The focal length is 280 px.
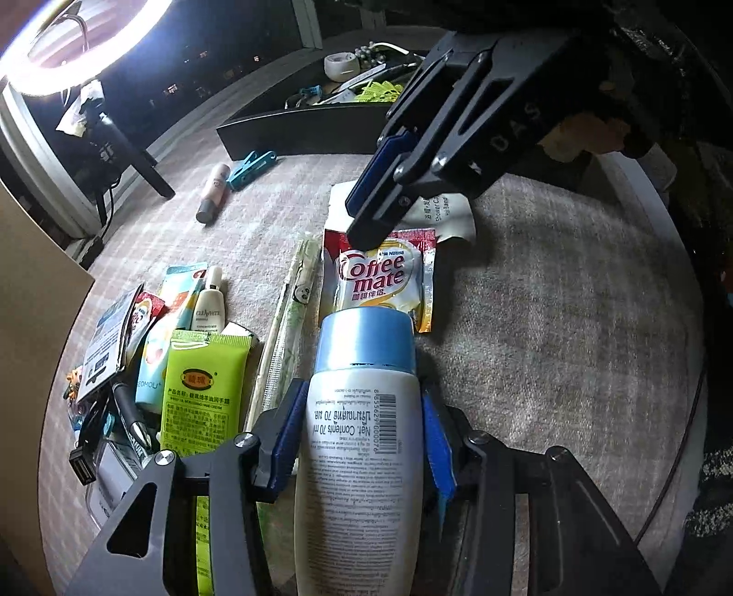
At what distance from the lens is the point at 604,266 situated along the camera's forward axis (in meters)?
0.136

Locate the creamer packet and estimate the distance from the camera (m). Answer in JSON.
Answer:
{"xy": [380, 284], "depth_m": 0.143}

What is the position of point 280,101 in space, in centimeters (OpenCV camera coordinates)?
(-9.7, -24.5, 25.1)

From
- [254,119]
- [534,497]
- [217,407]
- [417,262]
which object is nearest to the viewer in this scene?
[534,497]

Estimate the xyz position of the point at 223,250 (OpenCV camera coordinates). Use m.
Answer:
(-0.098, -0.042, 0.176)

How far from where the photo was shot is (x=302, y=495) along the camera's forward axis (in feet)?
0.264

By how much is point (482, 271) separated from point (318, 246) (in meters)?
0.095

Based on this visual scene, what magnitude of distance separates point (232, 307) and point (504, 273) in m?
0.155

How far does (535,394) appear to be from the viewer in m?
0.111

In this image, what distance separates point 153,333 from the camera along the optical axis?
13.2cm

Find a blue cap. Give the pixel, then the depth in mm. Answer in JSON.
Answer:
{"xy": [366, 341], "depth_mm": 102}

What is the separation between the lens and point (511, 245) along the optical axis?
150 mm

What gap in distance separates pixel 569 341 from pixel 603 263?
7.3cm

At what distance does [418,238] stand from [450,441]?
10.8 cm

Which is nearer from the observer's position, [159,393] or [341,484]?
[341,484]

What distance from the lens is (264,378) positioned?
0.127 m

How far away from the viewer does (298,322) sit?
0.141 metres

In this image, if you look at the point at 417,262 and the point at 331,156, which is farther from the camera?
the point at 331,156

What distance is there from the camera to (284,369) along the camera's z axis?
12.8 centimetres

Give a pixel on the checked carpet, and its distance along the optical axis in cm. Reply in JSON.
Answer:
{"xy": [550, 330], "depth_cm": 12.4}
